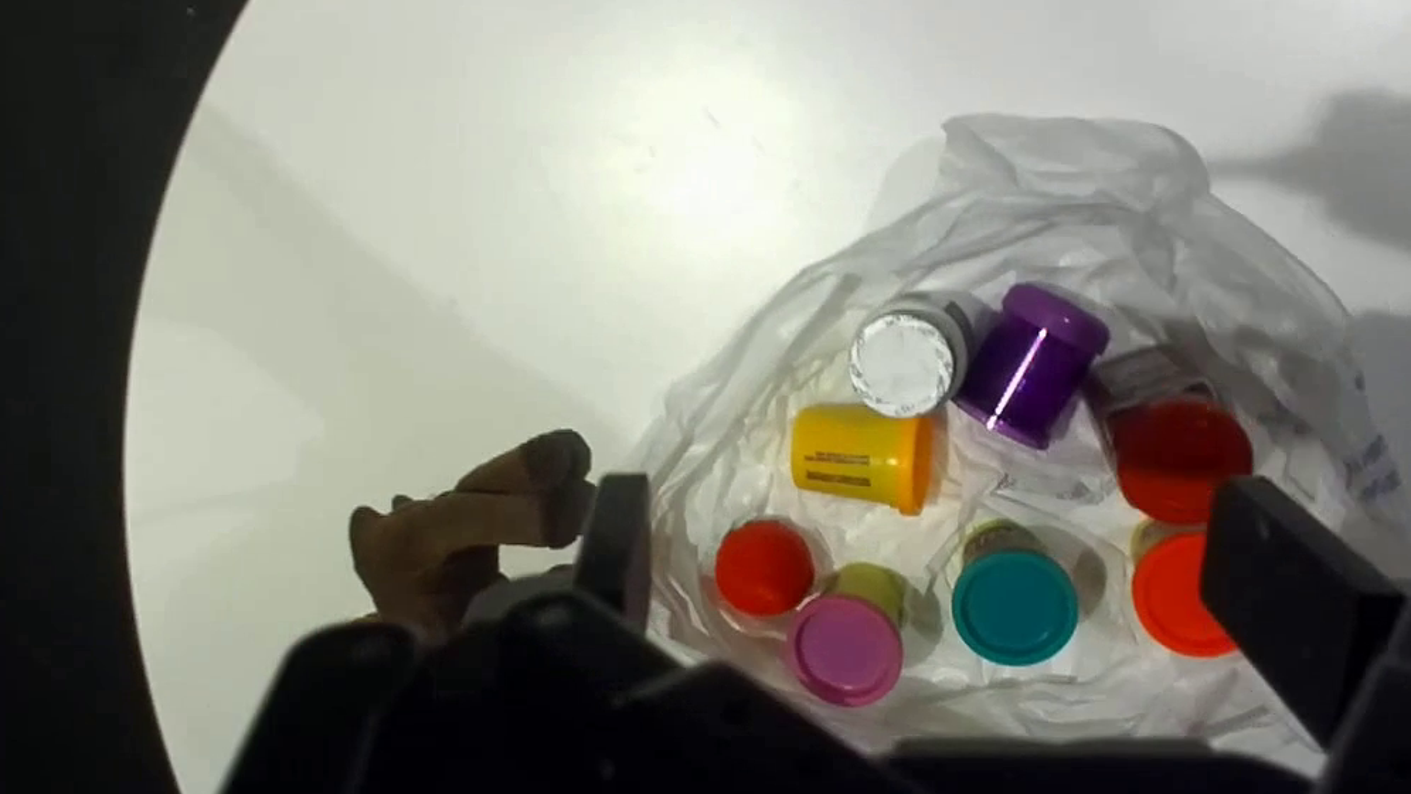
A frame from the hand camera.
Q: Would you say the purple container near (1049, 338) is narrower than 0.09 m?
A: Yes.
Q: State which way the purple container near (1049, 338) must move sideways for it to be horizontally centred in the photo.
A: Left.
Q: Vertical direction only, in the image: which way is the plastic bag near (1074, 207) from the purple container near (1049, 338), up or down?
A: Up.
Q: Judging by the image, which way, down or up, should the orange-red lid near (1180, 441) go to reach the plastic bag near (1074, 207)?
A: Up.
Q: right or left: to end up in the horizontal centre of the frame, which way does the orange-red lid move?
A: Left.
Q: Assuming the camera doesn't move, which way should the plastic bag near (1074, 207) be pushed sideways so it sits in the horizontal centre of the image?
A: Left.
